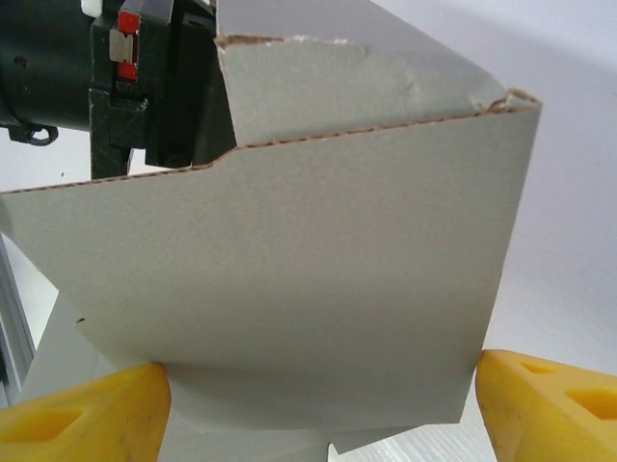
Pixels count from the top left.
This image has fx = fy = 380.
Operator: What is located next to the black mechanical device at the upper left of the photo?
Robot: A grey cardboard object with folded flaps is next to the black device.
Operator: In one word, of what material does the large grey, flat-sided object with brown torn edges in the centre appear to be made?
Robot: Cardboard
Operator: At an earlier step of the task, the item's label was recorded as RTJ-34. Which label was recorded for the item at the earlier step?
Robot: The label recorded at the earlier step was RTJ-34.
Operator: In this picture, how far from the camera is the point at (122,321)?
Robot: About 3.2 inches
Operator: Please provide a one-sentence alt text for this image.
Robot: A close view from between two yellow gripper fingers shows a grey cardboard box, with black mechanical equipment behind it at the upper left.
